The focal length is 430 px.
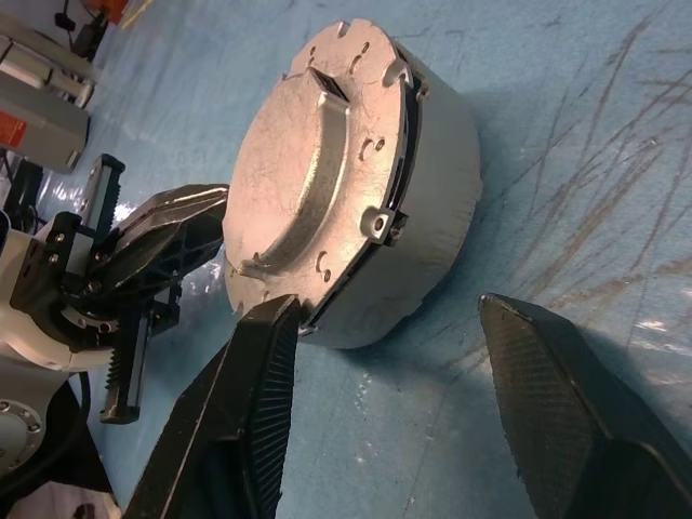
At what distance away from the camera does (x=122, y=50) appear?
67.1 centimetres

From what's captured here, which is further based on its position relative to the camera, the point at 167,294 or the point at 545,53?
the point at 167,294

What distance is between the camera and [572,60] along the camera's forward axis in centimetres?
11.9

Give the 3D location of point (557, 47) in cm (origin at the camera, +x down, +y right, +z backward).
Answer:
(-6.2, 6.2, -12.3)

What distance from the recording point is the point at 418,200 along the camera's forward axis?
4.04 inches

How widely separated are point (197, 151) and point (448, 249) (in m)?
0.25

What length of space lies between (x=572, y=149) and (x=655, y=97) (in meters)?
0.02

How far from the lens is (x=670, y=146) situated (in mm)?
96

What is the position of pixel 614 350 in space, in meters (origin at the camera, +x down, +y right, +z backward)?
(0.019, 0.058, -0.091)

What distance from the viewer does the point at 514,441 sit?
0.09 meters

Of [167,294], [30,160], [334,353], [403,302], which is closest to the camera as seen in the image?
[403,302]

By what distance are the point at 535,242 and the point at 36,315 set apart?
0.19m

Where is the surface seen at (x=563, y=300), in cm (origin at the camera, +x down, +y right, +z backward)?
(0.9, 5.2, -10.2)

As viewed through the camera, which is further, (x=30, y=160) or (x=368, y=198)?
(x=30, y=160)

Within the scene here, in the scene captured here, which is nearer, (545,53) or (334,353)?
(545,53)

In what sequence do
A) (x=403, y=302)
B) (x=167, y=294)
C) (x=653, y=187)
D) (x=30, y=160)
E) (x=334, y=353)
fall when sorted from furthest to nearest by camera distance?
(x=30, y=160), (x=167, y=294), (x=334, y=353), (x=403, y=302), (x=653, y=187)

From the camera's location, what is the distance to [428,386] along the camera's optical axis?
0.397 feet

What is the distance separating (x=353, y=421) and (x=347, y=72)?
10.7cm

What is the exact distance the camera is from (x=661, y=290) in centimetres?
8.9

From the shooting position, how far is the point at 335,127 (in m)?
0.11

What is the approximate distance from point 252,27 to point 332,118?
24.9cm

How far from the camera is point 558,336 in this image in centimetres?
7.9

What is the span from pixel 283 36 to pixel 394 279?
22.1 cm
